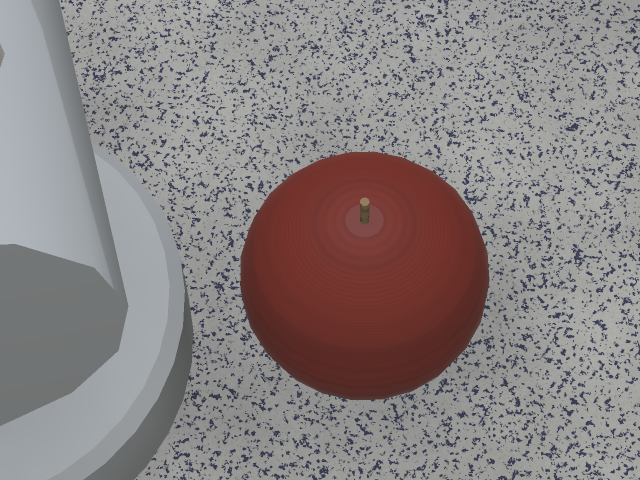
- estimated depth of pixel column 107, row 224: 15.0 in
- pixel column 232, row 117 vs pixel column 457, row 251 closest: Pixel column 457, row 251
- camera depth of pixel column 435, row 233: 17.3 in
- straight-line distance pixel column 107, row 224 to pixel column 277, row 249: 2.9 in
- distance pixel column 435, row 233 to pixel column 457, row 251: 0.3 in
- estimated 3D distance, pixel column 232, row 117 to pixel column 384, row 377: 4.9 in
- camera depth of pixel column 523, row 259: 19.8 in
